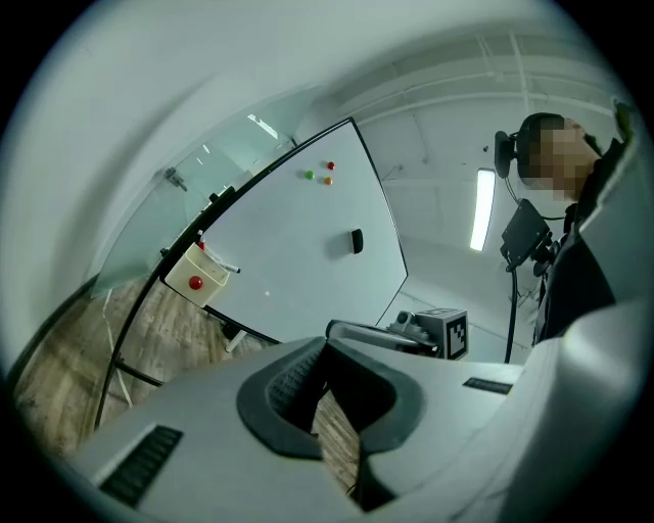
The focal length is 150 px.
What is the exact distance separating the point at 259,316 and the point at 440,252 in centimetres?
360.6

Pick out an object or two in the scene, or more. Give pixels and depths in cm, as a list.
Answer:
- whiteboard (297,267): 54.9 cm

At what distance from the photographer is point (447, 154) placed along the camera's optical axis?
62.36 inches

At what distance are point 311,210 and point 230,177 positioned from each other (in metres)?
1.320

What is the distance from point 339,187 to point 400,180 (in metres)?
2.498

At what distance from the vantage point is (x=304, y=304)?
1.997 feet

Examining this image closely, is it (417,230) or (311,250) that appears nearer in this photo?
(311,250)

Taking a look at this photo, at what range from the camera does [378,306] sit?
1006mm

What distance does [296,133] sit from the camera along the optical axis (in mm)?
1571

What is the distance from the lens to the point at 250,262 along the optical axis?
0.444 m

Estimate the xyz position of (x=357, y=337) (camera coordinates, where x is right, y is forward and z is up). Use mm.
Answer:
(31, 148, -80)

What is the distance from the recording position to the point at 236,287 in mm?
433

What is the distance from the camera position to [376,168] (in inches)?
101.89

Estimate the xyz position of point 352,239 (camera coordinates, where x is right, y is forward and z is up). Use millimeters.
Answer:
(107, 659, 90)

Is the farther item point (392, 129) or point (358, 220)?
point (392, 129)

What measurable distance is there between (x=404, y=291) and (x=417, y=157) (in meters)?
2.555

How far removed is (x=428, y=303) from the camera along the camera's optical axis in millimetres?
2701

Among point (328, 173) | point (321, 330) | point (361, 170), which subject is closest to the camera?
point (328, 173)
